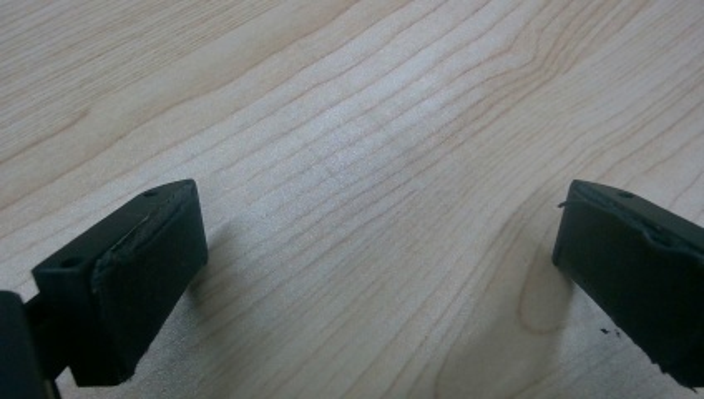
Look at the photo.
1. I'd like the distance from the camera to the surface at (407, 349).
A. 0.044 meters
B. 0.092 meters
B. 0.092 meters
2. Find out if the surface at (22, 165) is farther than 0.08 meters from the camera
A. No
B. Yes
B. Yes
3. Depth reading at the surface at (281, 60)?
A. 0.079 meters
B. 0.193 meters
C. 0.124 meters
C. 0.124 meters
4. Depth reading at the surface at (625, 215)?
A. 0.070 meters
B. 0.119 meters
A. 0.070 meters
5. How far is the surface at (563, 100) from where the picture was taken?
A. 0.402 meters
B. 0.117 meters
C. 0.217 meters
B. 0.117 meters
